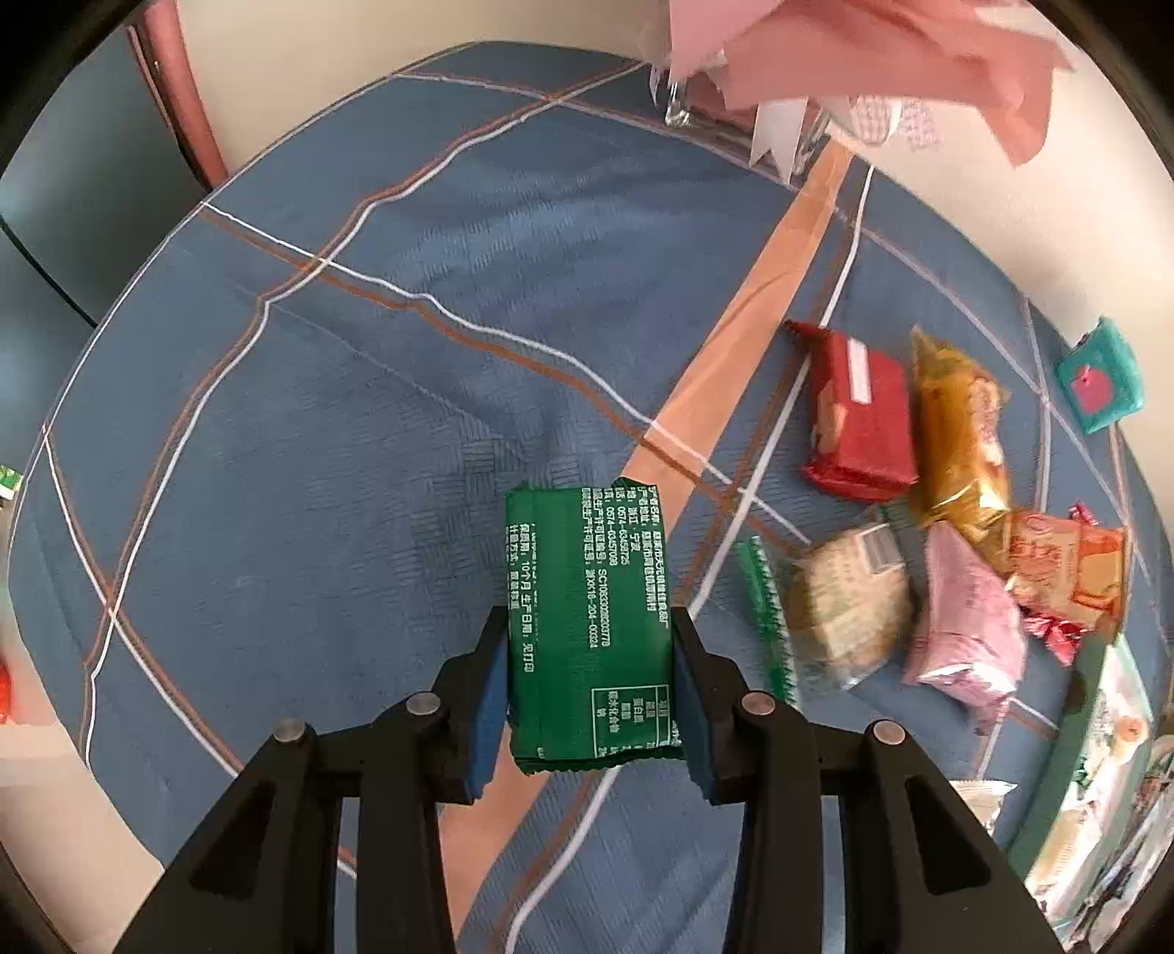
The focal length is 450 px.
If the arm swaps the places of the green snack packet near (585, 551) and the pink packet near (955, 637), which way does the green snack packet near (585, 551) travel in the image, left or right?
right

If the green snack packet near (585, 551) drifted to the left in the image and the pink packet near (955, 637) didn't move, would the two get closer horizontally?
no

